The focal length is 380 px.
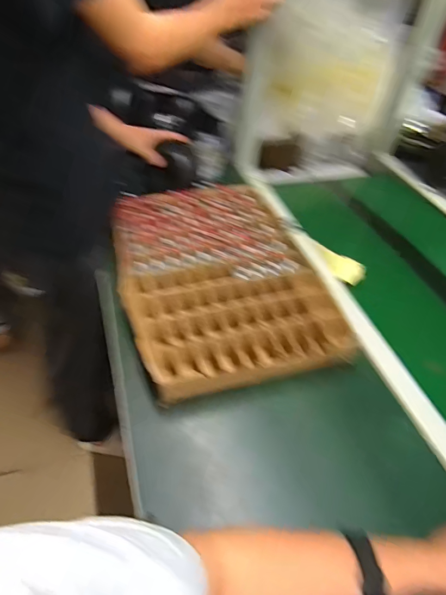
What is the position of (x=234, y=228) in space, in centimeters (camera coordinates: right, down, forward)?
(2.2, -13.6, 75.4)

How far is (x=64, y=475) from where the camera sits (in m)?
1.16

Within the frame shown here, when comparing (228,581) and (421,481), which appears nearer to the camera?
(228,581)

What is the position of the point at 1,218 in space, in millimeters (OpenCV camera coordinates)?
(-407, -145, 699)

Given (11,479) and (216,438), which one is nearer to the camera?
(216,438)

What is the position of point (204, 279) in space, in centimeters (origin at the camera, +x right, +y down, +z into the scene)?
(-3.2, -3.1, 64.9)

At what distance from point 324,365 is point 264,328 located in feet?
0.34

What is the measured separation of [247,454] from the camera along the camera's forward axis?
525mm

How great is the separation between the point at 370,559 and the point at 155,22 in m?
0.73

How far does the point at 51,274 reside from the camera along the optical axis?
2.809 ft

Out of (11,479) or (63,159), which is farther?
(11,479)

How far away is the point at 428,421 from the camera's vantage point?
530 mm

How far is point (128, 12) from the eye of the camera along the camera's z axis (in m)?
0.53

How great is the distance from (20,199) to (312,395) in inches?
24.56

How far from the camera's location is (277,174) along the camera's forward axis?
1102mm

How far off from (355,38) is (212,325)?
3.062ft

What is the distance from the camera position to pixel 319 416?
0.52 m

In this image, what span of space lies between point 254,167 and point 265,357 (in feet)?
2.21

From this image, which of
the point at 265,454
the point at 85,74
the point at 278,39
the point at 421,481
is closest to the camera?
the point at 421,481

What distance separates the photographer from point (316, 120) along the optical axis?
3.851ft

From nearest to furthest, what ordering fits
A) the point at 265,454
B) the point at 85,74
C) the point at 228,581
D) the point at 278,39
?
the point at 228,581 → the point at 265,454 → the point at 85,74 → the point at 278,39

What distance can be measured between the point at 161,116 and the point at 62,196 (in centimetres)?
38.5

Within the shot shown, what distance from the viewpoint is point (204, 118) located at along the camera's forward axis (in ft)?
3.19
